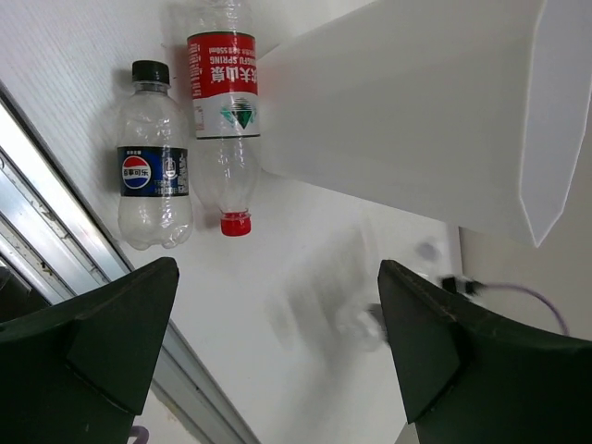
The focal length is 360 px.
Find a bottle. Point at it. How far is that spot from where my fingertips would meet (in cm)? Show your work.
Where the fingertips would meet: pixel (275, 266), depth ≈ 14.9 cm
Bottle: pixel (154, 203), depth ≈ 29.7 cm
Ahead = object depth − fingertip depth = 29.7 − 14.9 = 14.8 cm
Right of the fingertips ≈ -10.4 cm
Down from the fingertips ≈ -3.4 cm
Total distance = √(ahead² + right² + down²) = √(14.8² + (-10.4)² + (-3.4)²) = 18.4 cm
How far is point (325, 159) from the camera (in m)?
0.327
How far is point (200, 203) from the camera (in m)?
0.389
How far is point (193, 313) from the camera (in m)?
0.406
